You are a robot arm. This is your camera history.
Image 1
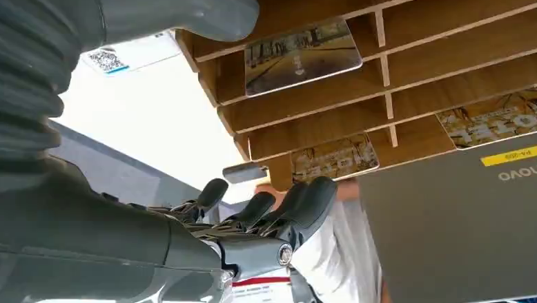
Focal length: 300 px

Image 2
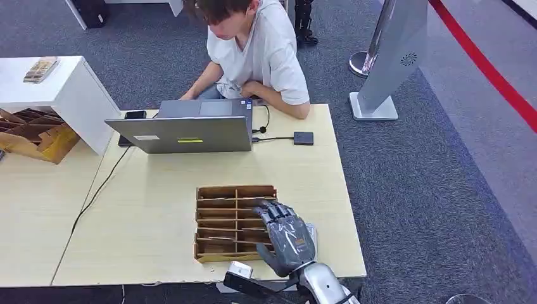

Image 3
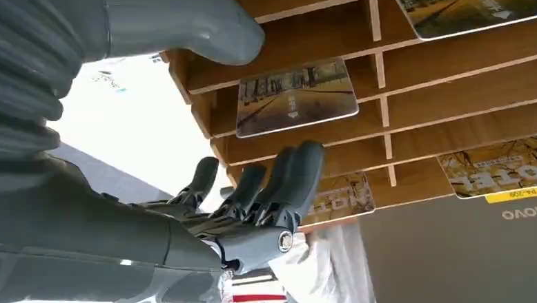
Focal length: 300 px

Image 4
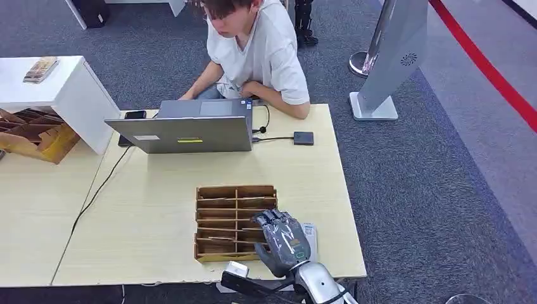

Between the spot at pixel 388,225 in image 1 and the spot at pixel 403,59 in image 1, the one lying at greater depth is the spot at pixel 388,225 in image 1.
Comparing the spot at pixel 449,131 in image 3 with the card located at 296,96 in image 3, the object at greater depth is the spot at pixel 449,131 in image 3.
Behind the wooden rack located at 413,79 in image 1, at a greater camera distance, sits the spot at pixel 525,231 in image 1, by 0.122 m.
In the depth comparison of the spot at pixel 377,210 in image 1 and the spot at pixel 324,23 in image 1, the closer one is the spot at pixel 324,23 in image 1.
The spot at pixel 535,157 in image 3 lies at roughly 0.157 m from the camera.
